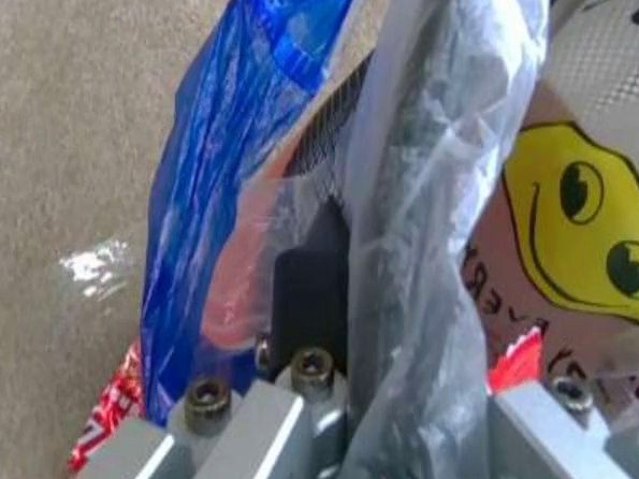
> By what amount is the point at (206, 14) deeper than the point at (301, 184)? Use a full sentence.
Depth-wise, the point at (206, 14) exceeds the point at (301, 184) by 0.313 m.
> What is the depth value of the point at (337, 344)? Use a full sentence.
The point at (337, 344) has a depth from the camera of 0.119 m.
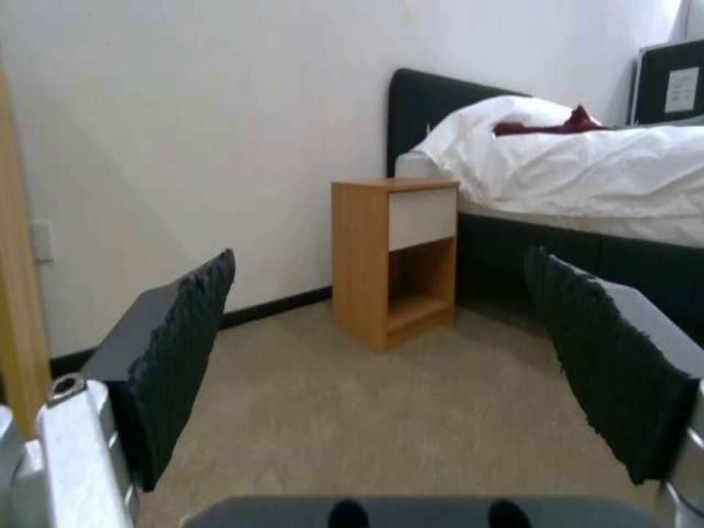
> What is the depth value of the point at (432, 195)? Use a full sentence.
The point at (432, 195) has a depth from the camera of 1.267 m.
